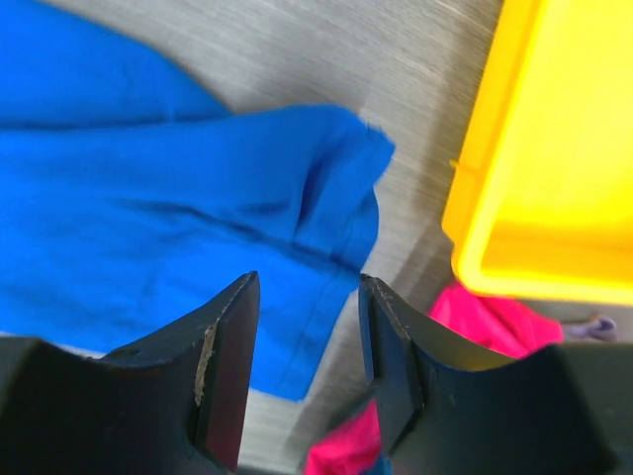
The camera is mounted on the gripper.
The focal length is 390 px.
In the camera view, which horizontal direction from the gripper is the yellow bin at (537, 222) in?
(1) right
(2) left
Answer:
(1)
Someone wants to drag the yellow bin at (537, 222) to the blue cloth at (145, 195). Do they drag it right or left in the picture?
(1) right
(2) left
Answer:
(2)
